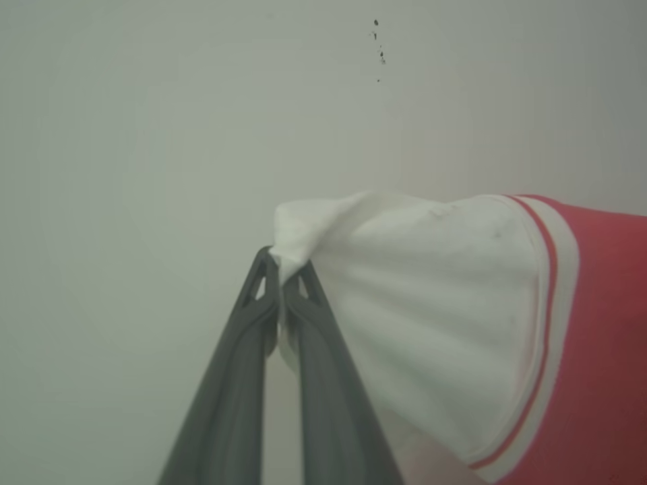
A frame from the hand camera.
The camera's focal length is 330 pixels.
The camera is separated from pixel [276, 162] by 261mm.
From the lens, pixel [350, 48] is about 277mm away.
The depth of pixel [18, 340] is 242mm.
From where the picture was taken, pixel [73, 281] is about 245mm away.
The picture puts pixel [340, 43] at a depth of 278mm.
